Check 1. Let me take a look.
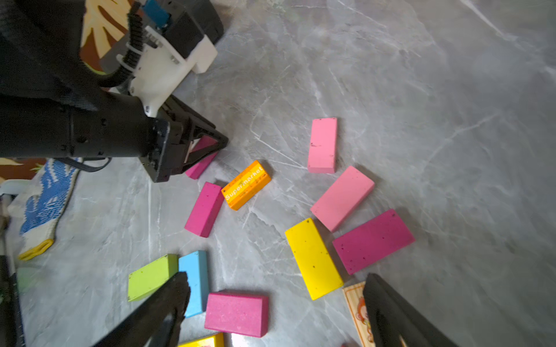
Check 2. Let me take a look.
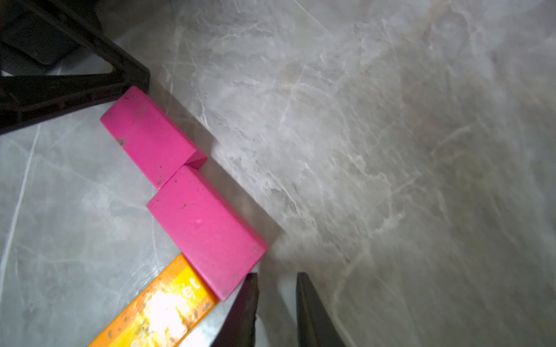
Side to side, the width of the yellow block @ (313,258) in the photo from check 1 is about 2.9 centimetres.
